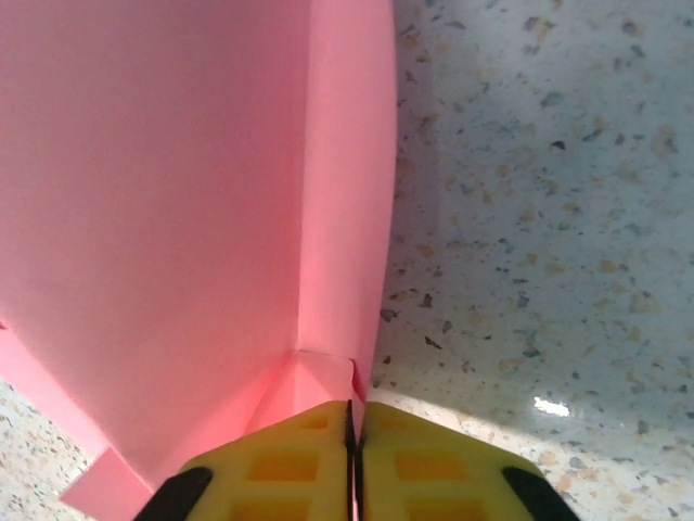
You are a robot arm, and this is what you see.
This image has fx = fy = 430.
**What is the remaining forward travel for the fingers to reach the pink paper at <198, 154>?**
Approx. 16 mm.

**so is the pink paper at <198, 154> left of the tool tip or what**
yes

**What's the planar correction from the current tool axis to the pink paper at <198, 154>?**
31 mm left, 55 mm up.

